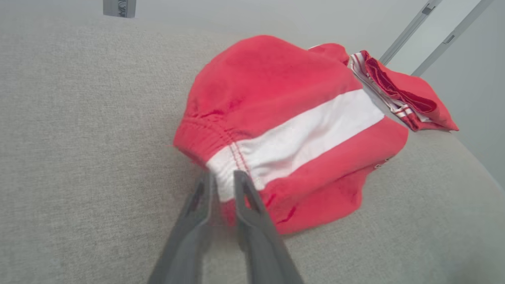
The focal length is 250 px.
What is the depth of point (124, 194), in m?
0.157
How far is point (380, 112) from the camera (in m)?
0.254
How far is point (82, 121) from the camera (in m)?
0.180
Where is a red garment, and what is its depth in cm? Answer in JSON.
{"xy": [406, 92], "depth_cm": 39.2}
